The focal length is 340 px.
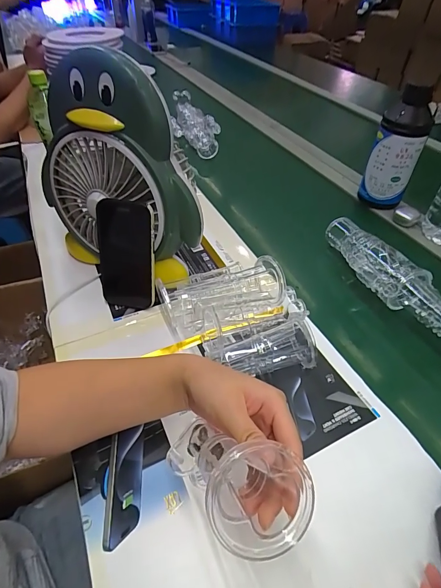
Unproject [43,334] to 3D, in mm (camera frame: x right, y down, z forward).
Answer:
(-404, 92, 780)

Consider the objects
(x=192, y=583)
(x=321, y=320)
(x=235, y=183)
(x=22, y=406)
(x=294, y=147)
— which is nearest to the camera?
(x=192, y=583)

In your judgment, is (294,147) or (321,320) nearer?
(321,320)

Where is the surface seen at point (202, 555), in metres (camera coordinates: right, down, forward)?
(-0.015, 0.227, 0.296)

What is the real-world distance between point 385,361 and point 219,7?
1.92 meters

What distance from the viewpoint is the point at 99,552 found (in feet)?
0.98

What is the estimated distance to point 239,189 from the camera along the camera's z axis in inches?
52.30

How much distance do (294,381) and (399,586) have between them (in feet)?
0.66

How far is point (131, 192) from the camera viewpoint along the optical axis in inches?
17.25

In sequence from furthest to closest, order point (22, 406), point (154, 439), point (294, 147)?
point (294, 147) → point (154, 439) → point (22, 406)

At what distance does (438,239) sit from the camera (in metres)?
0.65

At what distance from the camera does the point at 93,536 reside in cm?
30.8

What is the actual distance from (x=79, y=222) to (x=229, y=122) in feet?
2.38

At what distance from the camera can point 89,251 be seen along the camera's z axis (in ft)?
1.82

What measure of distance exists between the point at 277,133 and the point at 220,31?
127.6cm

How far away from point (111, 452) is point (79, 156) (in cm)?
36.6

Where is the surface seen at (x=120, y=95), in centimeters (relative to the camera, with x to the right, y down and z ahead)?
(-11.7, -23.3, 40.0)

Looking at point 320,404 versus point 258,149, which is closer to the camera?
point 320,404

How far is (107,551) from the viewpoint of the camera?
301mm

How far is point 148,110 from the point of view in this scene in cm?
41.6

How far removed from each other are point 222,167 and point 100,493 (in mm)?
1084

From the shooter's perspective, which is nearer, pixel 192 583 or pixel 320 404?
pixel 192 583

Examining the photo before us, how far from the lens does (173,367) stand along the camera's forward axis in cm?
31.9
